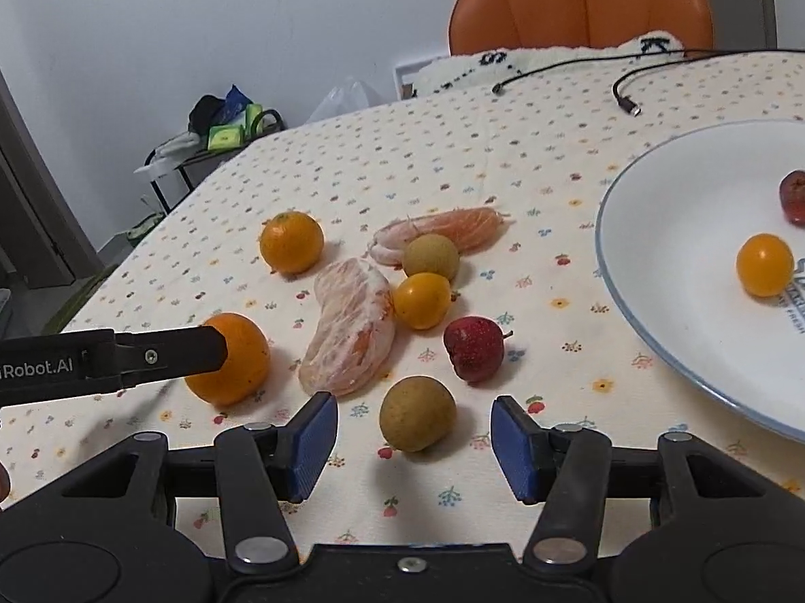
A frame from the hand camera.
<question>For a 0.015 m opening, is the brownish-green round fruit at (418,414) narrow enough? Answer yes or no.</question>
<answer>No.</answer>
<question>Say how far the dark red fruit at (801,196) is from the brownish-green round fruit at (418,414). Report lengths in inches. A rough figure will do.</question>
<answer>About 8 in.</answer>
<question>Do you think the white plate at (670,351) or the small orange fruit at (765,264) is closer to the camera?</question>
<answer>The white plate.</answer>
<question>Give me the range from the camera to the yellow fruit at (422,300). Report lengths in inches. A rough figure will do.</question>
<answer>About 9 in.</answer>
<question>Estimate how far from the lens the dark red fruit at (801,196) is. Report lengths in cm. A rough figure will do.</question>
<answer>About 18 cm.</answer>
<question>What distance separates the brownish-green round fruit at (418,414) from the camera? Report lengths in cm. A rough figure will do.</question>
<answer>About 17 cm.</answer>
